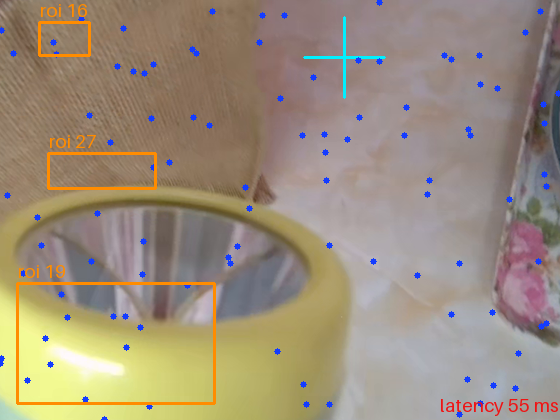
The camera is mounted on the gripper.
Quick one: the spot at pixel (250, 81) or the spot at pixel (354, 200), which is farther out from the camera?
The spot at pixel (354, 200).
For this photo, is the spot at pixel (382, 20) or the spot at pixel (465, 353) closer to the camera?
The spot at pixel (465, 353).
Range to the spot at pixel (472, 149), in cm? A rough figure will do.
40 centimeters.
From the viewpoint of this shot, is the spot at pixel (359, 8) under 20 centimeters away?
Nope.
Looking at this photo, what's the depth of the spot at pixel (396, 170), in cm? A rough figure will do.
40 centimeters.
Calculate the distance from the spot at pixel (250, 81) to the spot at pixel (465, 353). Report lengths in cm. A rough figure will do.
22 centimeters.
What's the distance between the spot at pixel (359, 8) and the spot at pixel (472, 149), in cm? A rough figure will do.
14 centimeters.
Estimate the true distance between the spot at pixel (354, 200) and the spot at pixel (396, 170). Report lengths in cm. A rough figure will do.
4 centimeters.
